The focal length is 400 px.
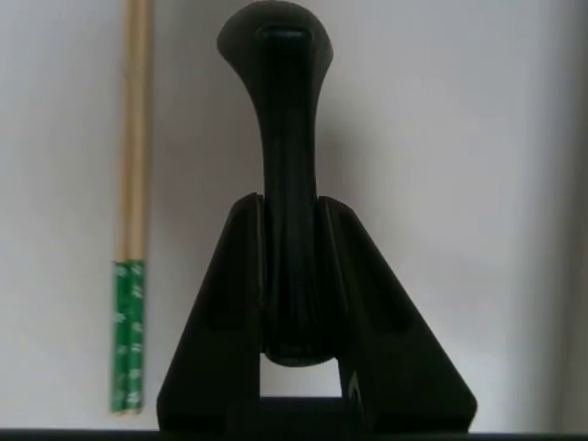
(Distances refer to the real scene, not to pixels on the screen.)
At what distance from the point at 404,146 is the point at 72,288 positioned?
0.629 ft

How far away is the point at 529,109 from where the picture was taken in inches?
8.07

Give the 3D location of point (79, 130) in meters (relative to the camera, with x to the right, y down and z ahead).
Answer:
(-0.112, -0.047, 0.198)

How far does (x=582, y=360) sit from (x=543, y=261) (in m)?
0.052

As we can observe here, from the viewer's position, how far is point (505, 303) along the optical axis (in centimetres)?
22.8

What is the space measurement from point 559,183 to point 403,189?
83 millimetres

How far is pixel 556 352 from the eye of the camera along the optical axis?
21.2cm

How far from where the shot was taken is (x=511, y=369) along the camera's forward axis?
22.6 cm

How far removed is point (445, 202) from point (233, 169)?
114mm

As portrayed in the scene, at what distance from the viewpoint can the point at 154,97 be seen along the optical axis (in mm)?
200

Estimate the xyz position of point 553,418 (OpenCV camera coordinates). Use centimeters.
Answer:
(12.9, 9.9, 20.9)

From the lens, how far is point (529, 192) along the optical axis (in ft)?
0.738

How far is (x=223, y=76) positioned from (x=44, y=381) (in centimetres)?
18.9

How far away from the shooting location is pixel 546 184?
0.224 meters

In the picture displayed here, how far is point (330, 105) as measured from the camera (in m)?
0.200

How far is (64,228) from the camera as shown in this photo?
0.677 feet

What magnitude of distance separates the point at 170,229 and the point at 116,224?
0.098 feet

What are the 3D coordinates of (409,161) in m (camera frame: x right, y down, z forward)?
(0.058, -0.030, 0.210)
